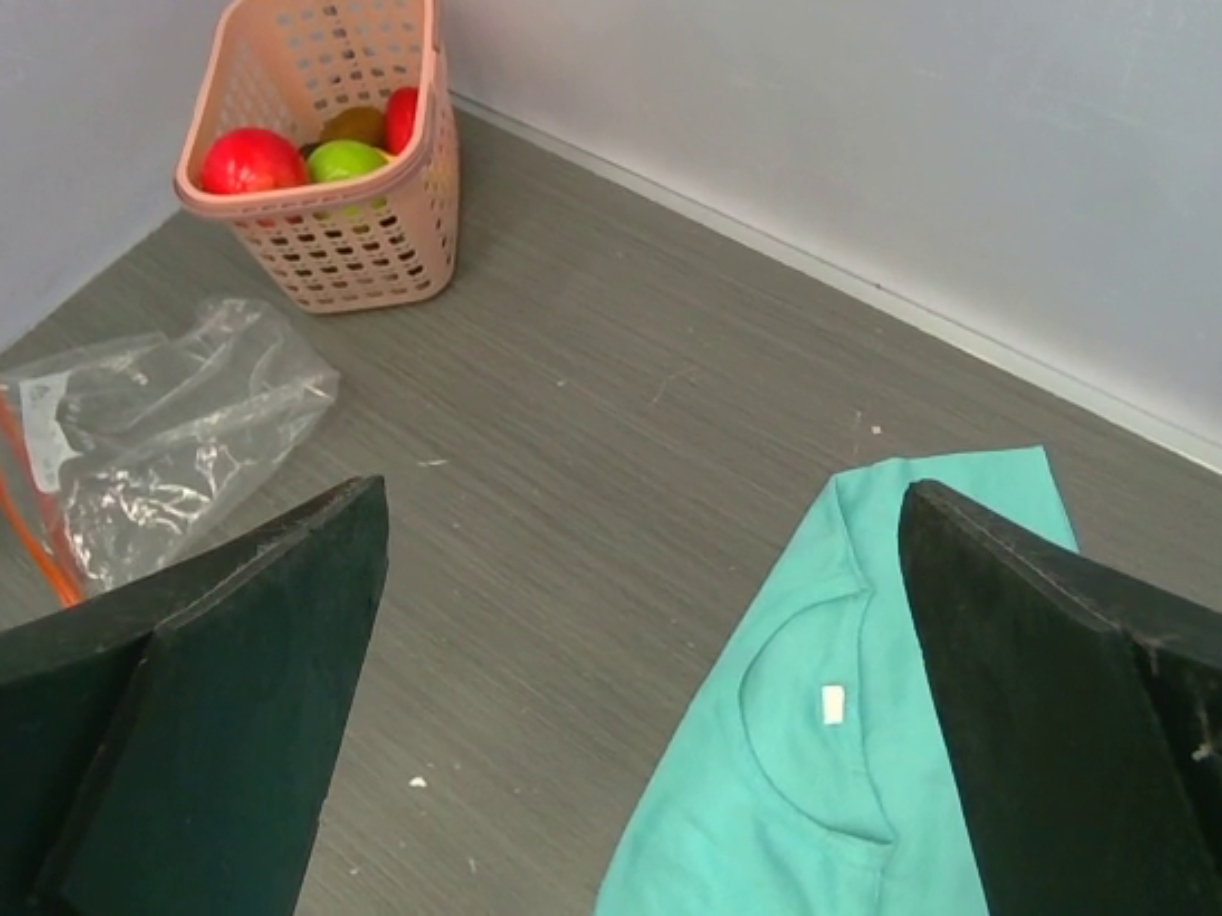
- grip width for the apple at (251, 161): 7.2 cm
- the apple at (251, 161) depth estimate: 66.7 cm
